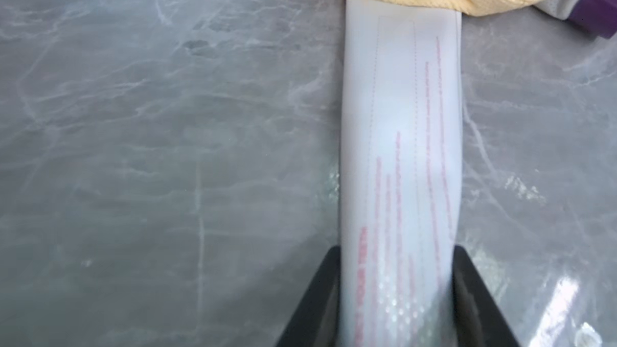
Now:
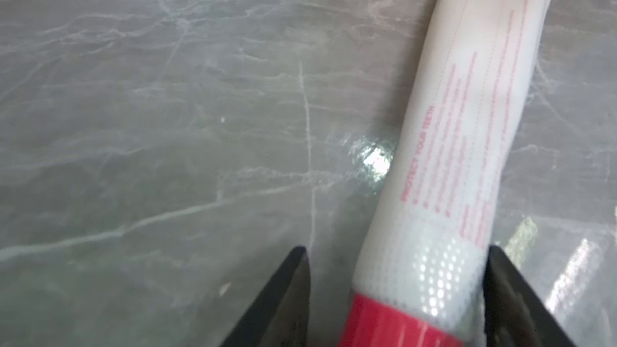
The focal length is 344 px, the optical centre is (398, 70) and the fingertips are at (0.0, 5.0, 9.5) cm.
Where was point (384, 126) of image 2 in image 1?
[298, 251]
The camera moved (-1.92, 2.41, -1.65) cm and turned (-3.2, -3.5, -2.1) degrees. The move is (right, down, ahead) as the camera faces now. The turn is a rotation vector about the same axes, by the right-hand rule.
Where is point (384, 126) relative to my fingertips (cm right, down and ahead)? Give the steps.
In image 1: (298, 251)
Lens distortion: small
With the camera's turn undone = (298, 251) rotated by (3.2, 3.5, 2.1) degrees = (317, 221)
Shift in y = 221 - 126 = 95 px
Pixels from centre = 221 - 70 = 151 px
Depth = (focal length * move down - pixels from centre * move ahead) / shift = (344 * 2.41 - 151 * (-1.65)) / 95 = (829.04 - (-249.15)) / 95 = 1078.19 / 95 = 11.3 cm
Right of the camera: about -0.5 cm
Down from the camera: about 1.7 cm
Offset = (right, down, depth) - fingertips = (-0.5, 1.7, 11.3) - (0.0, 5.0, 9.5) = (-0.5, -3.3, 1.8) cm
Between the fingers? no
